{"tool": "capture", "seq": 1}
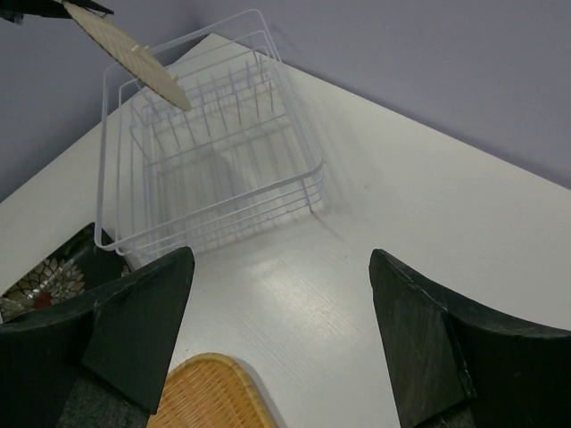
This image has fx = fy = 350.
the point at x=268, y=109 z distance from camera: 65.4cm
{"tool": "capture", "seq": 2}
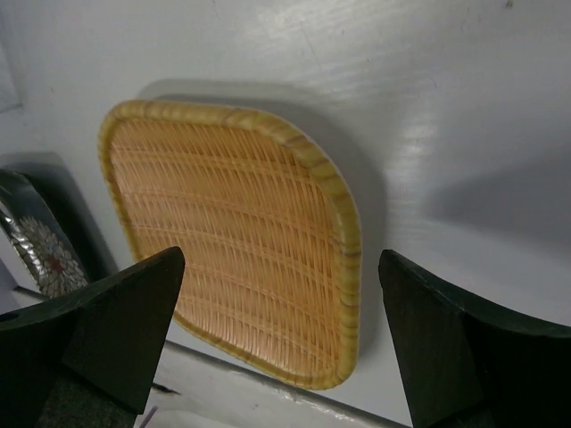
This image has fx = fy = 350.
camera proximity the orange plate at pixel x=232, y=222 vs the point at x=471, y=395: the point at x=471, y=395
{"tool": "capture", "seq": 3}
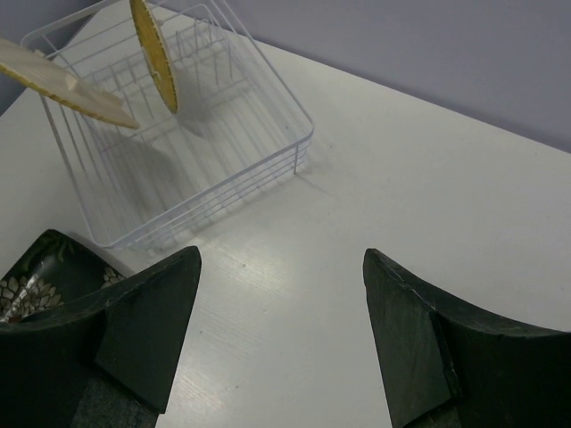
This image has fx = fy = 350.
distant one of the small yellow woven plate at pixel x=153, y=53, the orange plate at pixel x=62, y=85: the small yellow woven plate
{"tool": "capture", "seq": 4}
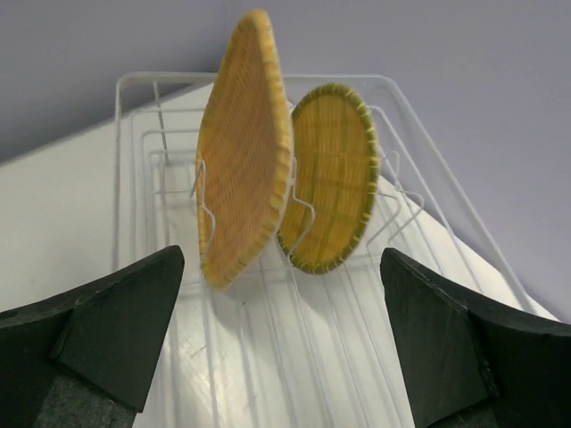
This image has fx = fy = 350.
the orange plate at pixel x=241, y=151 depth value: 28.4cm
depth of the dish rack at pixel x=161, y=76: 50.3cm
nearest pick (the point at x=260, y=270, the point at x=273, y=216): the point at x=273, y=216
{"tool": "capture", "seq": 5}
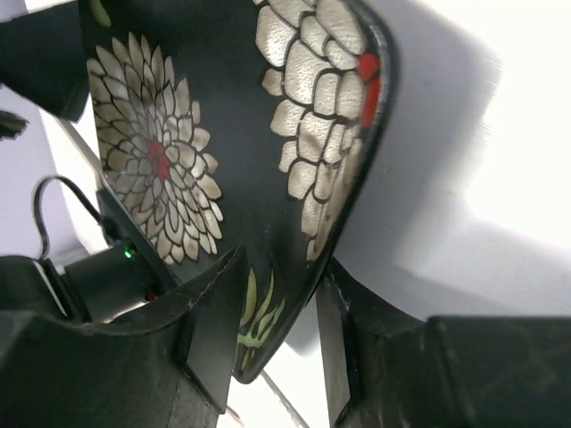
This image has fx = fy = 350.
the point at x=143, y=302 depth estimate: 32.9cm
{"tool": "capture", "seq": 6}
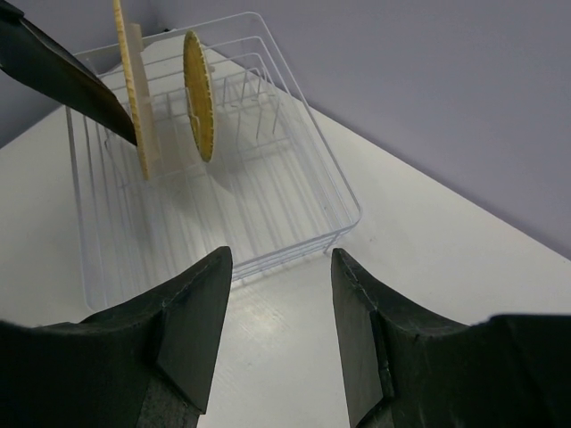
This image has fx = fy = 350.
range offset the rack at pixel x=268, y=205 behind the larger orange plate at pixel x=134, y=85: 15.9cm
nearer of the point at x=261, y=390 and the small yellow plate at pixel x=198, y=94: the point at x=261, y=390
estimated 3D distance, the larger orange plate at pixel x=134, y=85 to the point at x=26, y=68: 9.2cm
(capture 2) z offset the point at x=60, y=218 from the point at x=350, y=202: 20.7cm
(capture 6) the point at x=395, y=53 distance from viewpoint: 43.6cm
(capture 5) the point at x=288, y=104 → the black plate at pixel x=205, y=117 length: 6.1cm
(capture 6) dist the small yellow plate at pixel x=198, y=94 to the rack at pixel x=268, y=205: 18.5cm
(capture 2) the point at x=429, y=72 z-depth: 13.5cm
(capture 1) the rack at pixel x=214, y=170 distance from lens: 60.9cm
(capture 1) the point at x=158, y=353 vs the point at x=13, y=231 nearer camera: the point at x=158, y=353
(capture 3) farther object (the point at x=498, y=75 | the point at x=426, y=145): the point at x=426, y=145
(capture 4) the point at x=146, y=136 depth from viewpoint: 46.3cm
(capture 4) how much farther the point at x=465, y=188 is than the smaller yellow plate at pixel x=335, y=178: 10.5cm
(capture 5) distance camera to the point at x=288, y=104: 11.9cm
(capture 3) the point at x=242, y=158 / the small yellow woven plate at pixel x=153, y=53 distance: 21.4cm
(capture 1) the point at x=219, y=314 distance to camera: 47.6cm
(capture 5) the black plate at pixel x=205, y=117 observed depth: 16.5cm
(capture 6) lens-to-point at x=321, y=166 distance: 55.5cm
